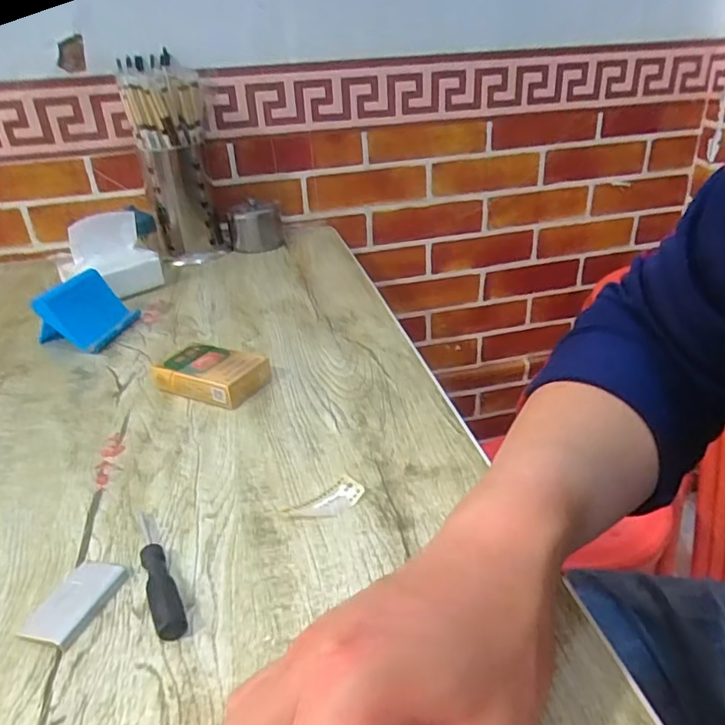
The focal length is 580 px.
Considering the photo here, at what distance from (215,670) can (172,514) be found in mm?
121

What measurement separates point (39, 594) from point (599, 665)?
0.294 metres

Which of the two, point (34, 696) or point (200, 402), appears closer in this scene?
point (34, 696)

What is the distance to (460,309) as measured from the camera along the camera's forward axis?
1168 mm

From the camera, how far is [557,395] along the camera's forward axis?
1.068 ft

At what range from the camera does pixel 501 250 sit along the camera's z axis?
3.680 ft

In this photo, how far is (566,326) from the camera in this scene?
127.9cm

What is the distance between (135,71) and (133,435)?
1.815ft

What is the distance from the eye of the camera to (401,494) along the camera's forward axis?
1.222 feet

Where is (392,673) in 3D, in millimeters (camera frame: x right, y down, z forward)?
(9, 95, 176)

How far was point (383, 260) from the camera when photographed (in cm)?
106.8

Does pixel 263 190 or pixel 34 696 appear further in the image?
pixel 263 190

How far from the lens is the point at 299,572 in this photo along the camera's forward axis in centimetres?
32.2

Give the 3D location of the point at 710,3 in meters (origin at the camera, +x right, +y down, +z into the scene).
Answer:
(0.614, -0.634, 1.019)

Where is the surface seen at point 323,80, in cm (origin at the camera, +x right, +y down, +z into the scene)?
(-5.9, -42.6, 87.0)

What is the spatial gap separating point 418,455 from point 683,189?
103.4 cm

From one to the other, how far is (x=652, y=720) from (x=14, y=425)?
48.4 cm

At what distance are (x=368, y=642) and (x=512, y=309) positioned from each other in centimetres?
108.3

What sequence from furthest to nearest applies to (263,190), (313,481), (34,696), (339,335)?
(263,190) → (339,335) → (313,481) → (34,696)

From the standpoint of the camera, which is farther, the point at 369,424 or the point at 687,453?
the point at 369,424

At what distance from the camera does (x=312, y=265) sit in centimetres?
80.1

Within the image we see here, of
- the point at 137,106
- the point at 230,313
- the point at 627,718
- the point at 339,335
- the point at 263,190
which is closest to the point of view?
the point at 627,718

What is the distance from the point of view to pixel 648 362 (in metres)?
0.354
